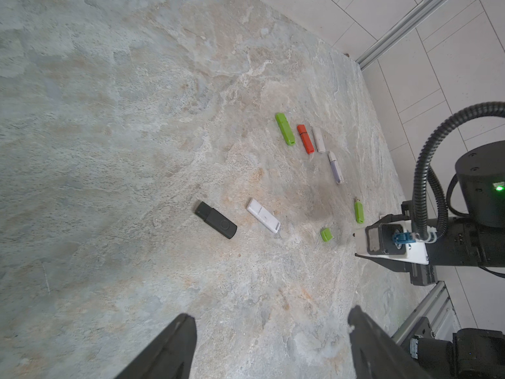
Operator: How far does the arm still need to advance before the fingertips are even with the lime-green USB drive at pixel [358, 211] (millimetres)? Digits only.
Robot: 331
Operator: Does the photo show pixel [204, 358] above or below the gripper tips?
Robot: below
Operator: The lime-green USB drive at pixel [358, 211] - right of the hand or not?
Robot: yes
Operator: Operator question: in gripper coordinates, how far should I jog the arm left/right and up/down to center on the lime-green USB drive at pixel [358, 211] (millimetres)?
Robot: right: 177 and down: 146
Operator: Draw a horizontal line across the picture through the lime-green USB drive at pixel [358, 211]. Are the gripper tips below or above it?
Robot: below
